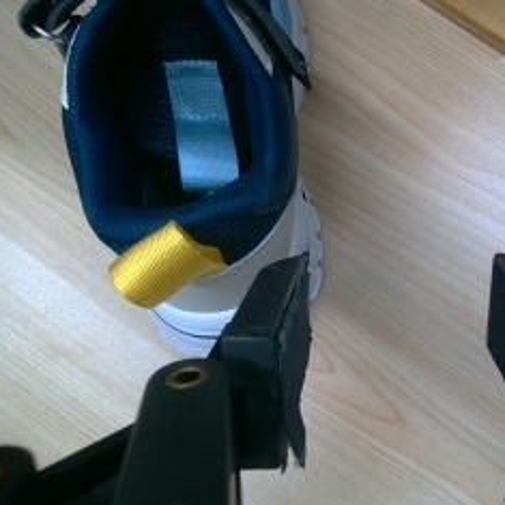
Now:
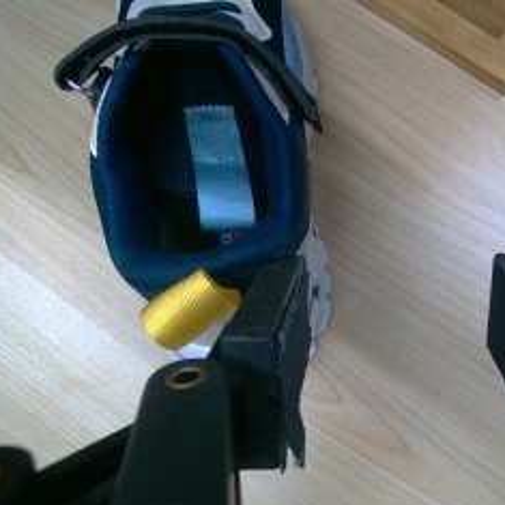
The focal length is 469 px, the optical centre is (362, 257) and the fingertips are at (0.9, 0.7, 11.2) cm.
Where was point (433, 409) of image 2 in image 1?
[427, 379]
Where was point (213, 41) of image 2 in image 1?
out of view
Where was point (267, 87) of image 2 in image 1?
[248, 34]
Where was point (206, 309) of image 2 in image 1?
[180, 265]
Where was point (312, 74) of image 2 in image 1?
[302, 31]
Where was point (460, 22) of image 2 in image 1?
out of view
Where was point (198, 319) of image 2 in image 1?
[172, 275]
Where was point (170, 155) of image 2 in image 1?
[150, 112]
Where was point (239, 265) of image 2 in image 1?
[216, 219]
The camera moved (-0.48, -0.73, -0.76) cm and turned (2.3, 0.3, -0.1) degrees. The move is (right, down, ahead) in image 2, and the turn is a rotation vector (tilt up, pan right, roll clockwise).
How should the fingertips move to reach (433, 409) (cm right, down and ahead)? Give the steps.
Match in image 1: (427, 379)
Lens distortion: small
Corrected for the turn = (427, 379) rotated by (-2.3, -0.3, 0.1) degrees = (425, 399)
Disparity in y = 399 − 409 = -10 px
Pixels from centre = 399 − 257 = 142 px
Depth = (focal length × move down − pixels from centre × move ahead) / disparity = (469 × (-0.73) − 142 × (-0.76)) / (-10) = (-342.37 − (-107.92)) / (-10) = -234.45 / (-10) = 23.4 cm
Right of the camera = (x − centre x) × depth / focal length = (433 − 362) × 23.4 / 469 = 3.5 cm
Down from the camera = (y − centre y) × depth / focal length = (409 − 257) × 23.4 / 469 = 7.6 cm
From the fingertips = (right, down, depth) − fingertips = (3.5, 7.6, 23.4) − (0.9, 0.7, 11.2) = (2.6, 6.9, 12.2) cm
Between the fingers? no
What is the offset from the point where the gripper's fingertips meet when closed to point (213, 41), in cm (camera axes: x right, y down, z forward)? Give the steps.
Match in image 1: out of view, so can't triangulate
Depth by eye ≈ 15.6 cm
Right of the camera = (x − centre x) × depth / focal length = (213 − 362) × 15.6 / 469 = -5.0 cm
Down from the camera = (y − centre y) × depth / focal length = (41 − 257) × 15.6 / 469 = -7.2 cm
From the fingertips = (right, down, depth) − fingertips = (-5.0, -7.2, 15.6) − (0.9, 0.7, 11.2) = (-5.9, -7.9, 4.4) cm
Between the fingers? no
